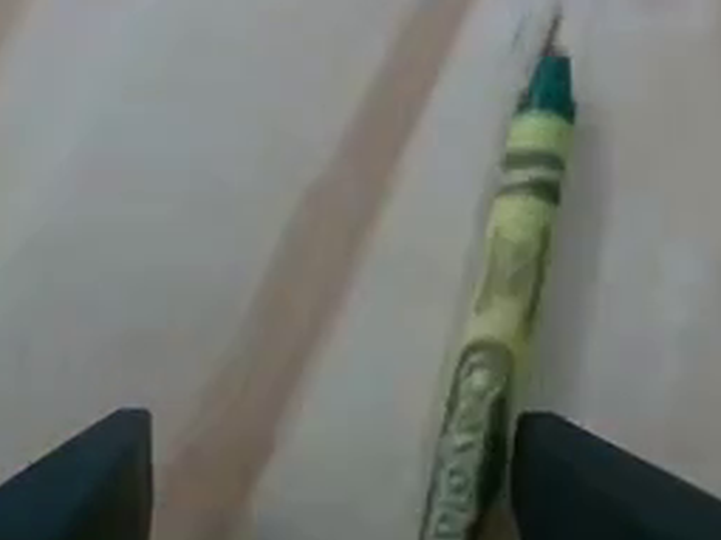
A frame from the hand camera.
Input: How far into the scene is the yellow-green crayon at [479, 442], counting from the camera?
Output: Looks like 11.1 centimetres.
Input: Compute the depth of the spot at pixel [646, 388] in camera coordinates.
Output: Estimated at 11.8 centimetres.
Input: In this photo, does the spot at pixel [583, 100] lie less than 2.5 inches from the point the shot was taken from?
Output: no
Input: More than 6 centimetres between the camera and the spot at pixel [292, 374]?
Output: yes
